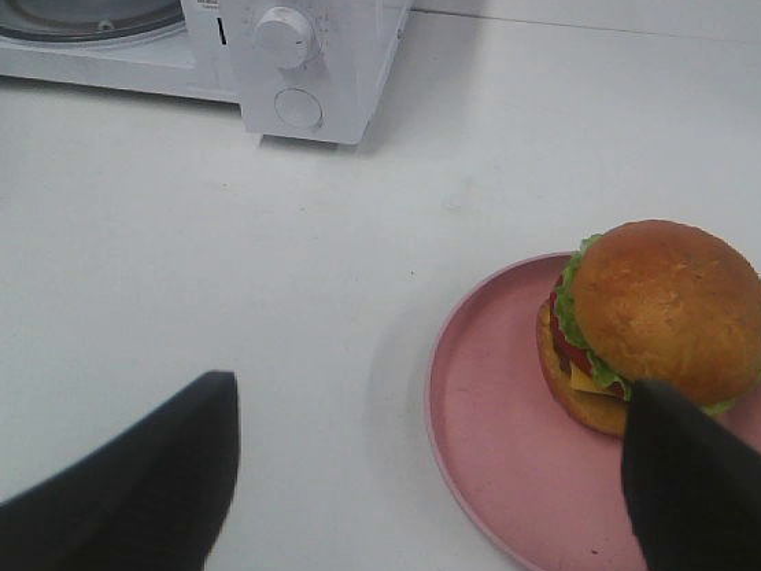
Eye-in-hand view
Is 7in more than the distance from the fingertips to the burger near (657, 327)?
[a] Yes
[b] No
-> b
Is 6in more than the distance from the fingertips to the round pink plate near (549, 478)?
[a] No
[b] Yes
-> a
